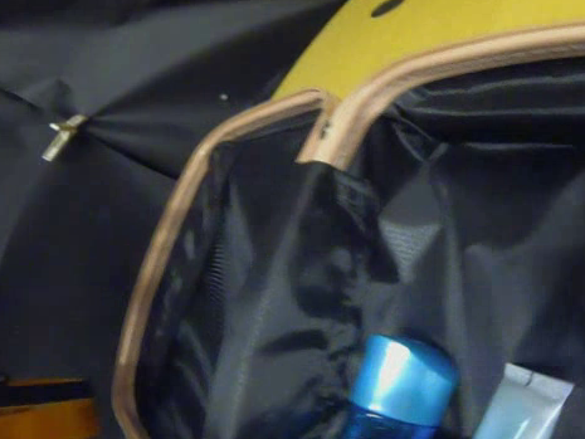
1. how far the bottle at column 388, row 433 from pixel column 415, row 189
Report lengths in millimetres. Leave out the unit.
133
2. Find out if pixel column 513, row 133 is farther than 70 mm from the camera
yes
3. Would you say the bottle at column 388, row 433 is behind pixel column 132, row 224, depth-wise, from the camera's view?
no
